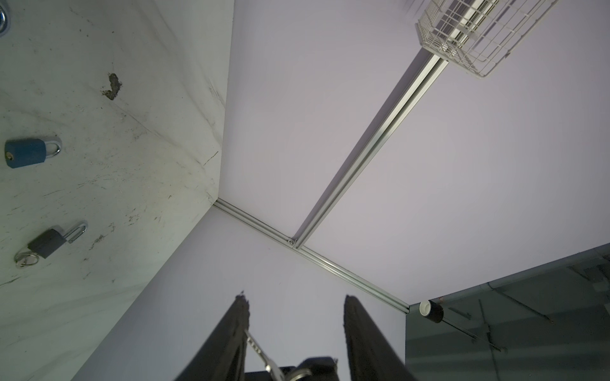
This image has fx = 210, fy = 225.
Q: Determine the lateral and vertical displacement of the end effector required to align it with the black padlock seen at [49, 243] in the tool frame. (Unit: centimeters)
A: It's 32.3 cm left and 9.8 cm down.
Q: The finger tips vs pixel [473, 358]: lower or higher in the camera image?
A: The finger tips are higher in the camera image.
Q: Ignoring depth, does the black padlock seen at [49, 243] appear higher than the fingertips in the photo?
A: Yes.
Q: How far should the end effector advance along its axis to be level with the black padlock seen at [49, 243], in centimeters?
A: About 16.2 cm, forward only.
